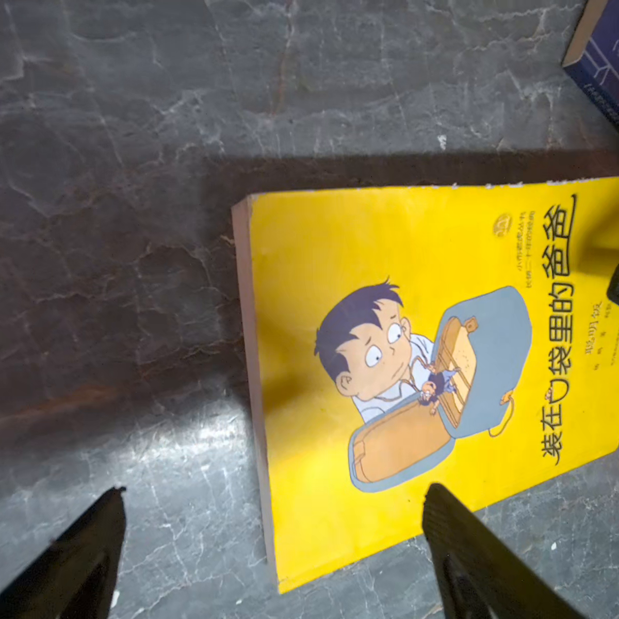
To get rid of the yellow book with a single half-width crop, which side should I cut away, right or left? right
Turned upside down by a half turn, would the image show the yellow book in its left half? yes
